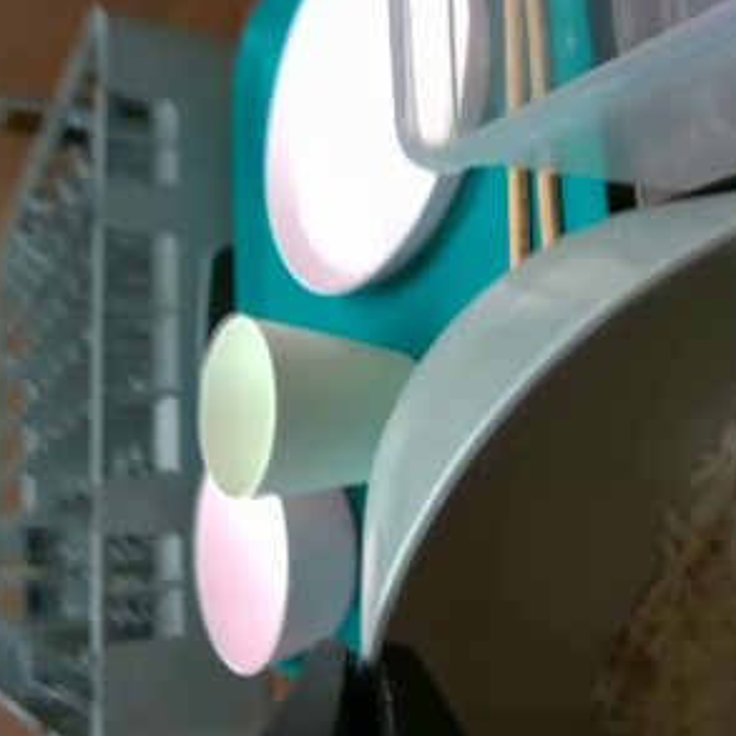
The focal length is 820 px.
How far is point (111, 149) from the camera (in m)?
0.513
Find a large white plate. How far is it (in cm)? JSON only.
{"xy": [355, 202], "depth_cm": 41.5}
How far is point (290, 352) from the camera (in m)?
0.313
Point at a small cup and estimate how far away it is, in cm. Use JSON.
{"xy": [300, 388], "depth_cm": 31.0}
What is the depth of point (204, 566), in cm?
46.2
